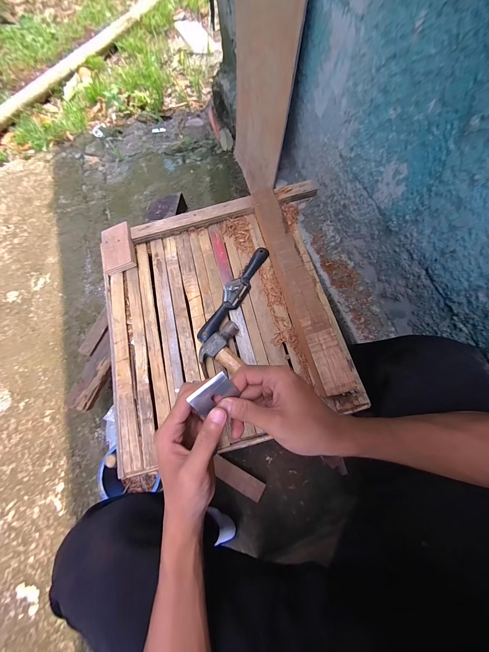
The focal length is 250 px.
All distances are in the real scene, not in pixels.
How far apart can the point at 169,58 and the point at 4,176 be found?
1090 millimetres

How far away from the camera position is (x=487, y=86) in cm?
29.6

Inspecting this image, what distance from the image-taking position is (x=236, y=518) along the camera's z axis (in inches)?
25.61

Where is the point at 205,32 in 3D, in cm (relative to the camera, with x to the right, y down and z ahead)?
(-23.5, -175.8, 147.9)

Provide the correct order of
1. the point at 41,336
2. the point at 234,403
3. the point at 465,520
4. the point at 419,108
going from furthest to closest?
1. the point at 41,336
2. the point at 419,108
3. the point at 465,520
4. the point at 234,403

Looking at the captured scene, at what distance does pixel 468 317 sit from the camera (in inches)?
16.91

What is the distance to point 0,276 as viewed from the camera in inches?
38.29

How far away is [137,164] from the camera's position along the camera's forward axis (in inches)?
43.96

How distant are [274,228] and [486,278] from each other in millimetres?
332

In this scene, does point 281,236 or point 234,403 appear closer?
point 234,403

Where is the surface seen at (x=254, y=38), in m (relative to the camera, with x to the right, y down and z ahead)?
(0.028, -0.785, 0.675)

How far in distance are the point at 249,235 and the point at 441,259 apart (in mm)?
344

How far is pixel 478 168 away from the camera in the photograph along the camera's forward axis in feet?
1.091

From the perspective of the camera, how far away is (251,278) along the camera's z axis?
44.1 centimetres

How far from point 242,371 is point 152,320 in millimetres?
244

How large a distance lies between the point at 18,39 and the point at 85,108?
3.192 feet

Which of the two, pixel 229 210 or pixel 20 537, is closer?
pixel 229 210

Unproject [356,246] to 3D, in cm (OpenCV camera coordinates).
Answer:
(30.4, -21.7, 67.2)

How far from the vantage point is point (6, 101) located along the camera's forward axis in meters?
1.312

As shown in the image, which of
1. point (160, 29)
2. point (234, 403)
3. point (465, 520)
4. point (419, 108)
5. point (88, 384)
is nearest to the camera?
point (234, 403)

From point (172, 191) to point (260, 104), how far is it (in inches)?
18.40

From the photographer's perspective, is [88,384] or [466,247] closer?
[466,247]

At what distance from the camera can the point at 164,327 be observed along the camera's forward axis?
42.0 cm
